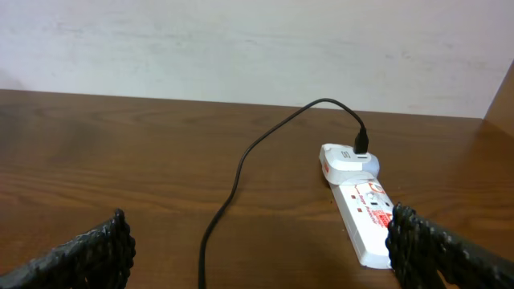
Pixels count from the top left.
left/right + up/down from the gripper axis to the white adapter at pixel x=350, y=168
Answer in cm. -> The gripper should go 12.0 cm right and 9.5 cm down.
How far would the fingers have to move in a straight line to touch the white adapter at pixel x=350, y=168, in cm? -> It's 26.4 cm.
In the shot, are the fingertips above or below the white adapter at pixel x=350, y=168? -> The fingertips appear below the white adapter at pixel x=350, y=168 in the shot.
